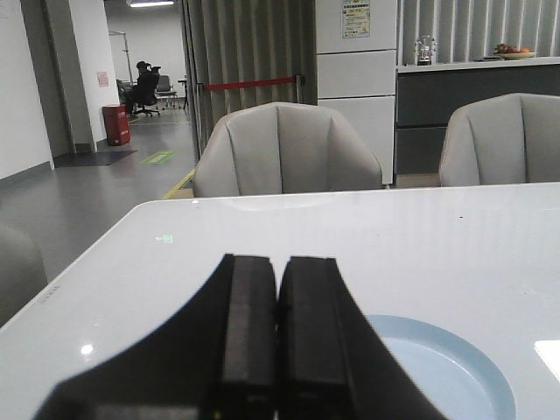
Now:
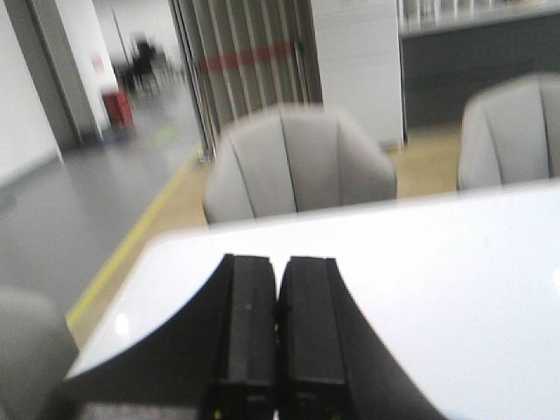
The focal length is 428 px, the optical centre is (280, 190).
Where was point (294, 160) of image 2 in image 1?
[285, 151]
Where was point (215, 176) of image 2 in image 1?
[208, 155]
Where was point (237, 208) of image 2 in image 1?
[226, 192]
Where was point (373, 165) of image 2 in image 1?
[360, 159]
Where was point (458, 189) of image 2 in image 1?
[440, 185]
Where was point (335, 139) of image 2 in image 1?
[326, 130]
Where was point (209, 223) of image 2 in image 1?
[196, 197]
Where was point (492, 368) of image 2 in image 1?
[457, 292]
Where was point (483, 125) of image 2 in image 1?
[466, 128]
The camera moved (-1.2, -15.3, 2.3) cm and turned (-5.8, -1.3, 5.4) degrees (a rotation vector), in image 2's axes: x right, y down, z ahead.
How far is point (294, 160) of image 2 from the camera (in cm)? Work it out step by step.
Match in image 1: (285, 151)
Lens distortion: small
With the camera's turn undone = (285, 151) rotated by (5.8, 1.3, -5.4) degrees = (289, 106)
Shift in y = 106 - 160 = -54 px
Pixels from centre = 106 - 190 = -84 px
Depth = (focal length × move down - pixels from centre × move ahead) / shift = (428 × (-15.3) - (-84) × 2.3) / (-54) = (-6548.4 - (-193.2)) / (-54) = -6355.2 / (-54) = 117.7 cm
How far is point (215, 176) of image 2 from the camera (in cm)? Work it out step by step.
Match in image 1: (208, 155)
Lens distortion: small
With the camera's turn undone = (208, 155) rotated by (5.8, 1.3, -5.4) degrees = (212, 118)
Shift in y = 118 - 176 = -58 px
Pixels from centre = 118 - 190 = -72 px
Depth = (focal length × move down - pixels from centre × move ahead) / shift = (428 × (-15.3) - (-72) × 2.3) / (-58) = (-6548.4 - (-165.6)) / (-58) = -6382.8 / (-58) = 110.0 cm
